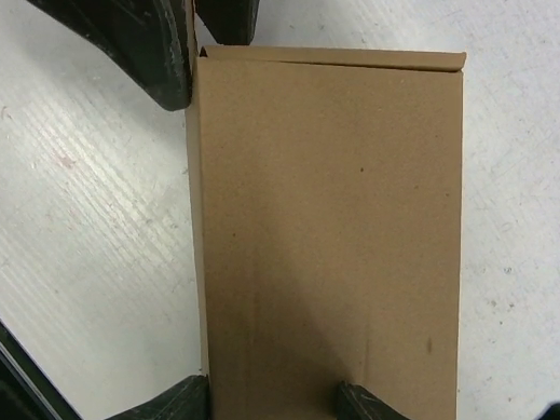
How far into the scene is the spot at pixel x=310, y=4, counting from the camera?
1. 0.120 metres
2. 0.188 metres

2.

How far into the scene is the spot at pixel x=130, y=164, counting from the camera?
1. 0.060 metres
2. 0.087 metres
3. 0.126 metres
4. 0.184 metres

4.

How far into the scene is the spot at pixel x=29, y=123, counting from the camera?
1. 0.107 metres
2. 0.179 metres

2.

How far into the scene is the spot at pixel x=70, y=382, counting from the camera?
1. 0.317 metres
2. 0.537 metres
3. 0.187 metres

3.

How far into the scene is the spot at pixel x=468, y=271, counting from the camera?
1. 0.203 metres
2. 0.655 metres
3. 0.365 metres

1.

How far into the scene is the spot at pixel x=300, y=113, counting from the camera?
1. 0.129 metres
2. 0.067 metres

1.

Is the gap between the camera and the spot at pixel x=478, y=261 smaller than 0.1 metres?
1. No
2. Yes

1.

